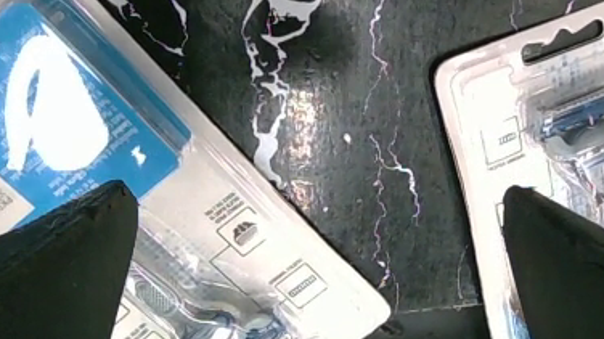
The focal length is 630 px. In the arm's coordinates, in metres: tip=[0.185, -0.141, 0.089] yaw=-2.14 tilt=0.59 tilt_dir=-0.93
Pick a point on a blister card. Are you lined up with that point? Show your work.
Blister card: pixel (20, 100)
Spot straight below the gripper: (273, 101)
Error right in the picture ≈ -0.079 m
Error up in the picture ≈ 0.010 m
Picture right, in the arm's axes = (cos(yaw), sin(yaw)) = (cos(-2.14), sin(-2.14)) = (-0.539, -0.842)
Picture up, in the arm's axes = (-sin(yaw), cos(yaw)) = (0.842, -0.539)
Move = error right × picture right + error up × picture up = -0.079 × (-0.539, -0.842) + 0.010 × (0.842, -0.539) = (0.051, 0.061) m
New position = tip + move = (0.185, -0.141) + (0.051, 0.061) = (0.236, -0.080) m
Length of the move = √(0.051² + 0.061²) = 0.080 m
Lined up (within 0.02 m)? 0.080 ≥ 0.02, so no
